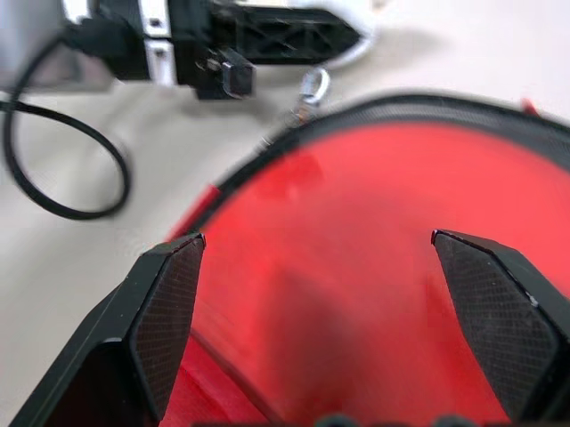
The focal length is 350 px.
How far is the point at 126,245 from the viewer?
18.4cm

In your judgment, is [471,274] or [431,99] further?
[431,99]

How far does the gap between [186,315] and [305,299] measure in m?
0.051

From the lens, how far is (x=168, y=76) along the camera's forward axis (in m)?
0.178

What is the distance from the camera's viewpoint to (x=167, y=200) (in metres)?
0.198

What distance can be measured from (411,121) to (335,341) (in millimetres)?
119

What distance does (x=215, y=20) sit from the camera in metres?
0.168

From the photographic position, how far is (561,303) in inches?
2.49

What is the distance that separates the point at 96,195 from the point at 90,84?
6.3 centimetres

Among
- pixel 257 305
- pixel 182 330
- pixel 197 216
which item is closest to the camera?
pixel 182 330

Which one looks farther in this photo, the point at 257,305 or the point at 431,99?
the point at 431,99

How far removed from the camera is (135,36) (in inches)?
6.46

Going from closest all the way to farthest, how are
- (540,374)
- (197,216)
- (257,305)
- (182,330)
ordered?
(540,374), (182,330), (257,305), (197,216)

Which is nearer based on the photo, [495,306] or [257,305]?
[495,306]

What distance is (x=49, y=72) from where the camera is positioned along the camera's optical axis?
0.165m

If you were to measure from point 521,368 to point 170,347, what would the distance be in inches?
2.76

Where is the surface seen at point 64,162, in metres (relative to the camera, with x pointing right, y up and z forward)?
(-0.140, 0.033, 0.225)

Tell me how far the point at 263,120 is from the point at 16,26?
125 mm

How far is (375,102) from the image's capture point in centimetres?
18.6

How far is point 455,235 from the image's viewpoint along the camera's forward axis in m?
0.094

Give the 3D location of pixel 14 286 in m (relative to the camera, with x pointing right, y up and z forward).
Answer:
(-0.137, -0.038, 0.179)

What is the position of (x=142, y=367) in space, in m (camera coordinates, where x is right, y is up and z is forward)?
(-0.025, -0.028, 0.062)

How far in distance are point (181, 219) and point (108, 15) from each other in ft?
0.331
